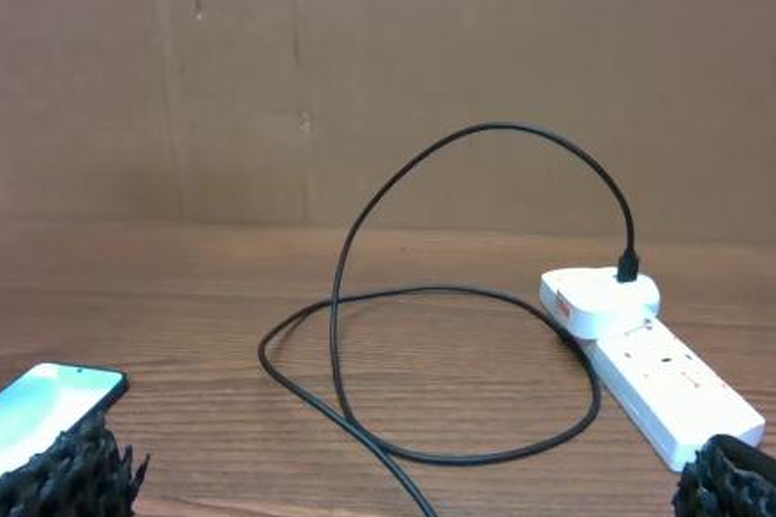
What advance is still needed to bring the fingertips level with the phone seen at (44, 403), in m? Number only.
0.218
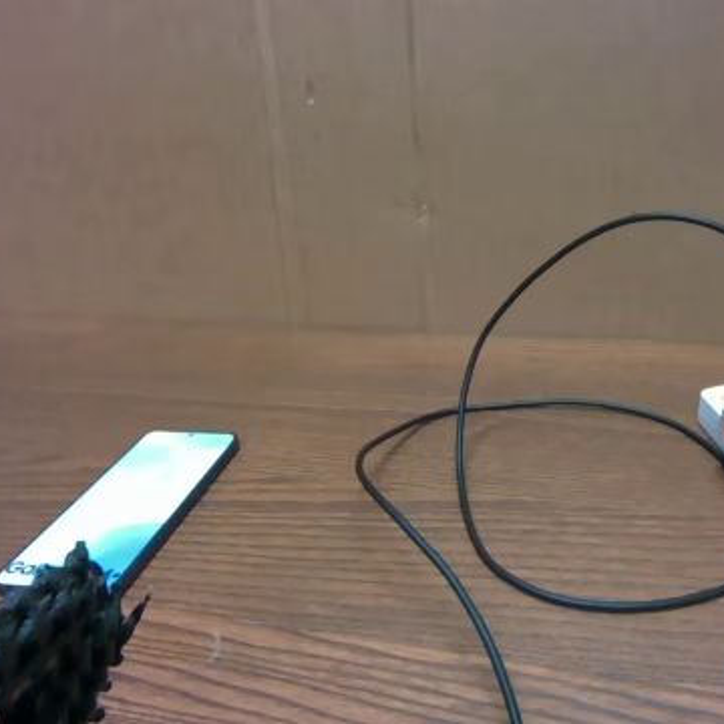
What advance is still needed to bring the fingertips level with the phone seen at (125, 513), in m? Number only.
0.250
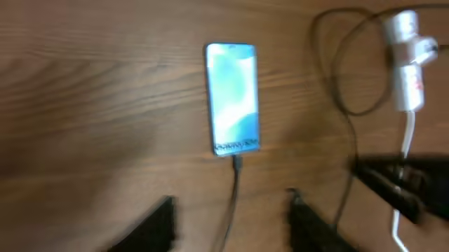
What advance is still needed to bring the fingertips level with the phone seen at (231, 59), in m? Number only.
0.251
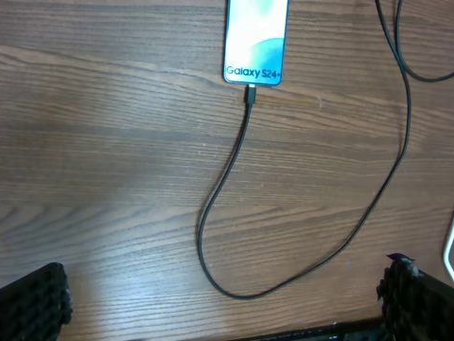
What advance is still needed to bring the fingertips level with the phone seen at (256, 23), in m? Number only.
0.326
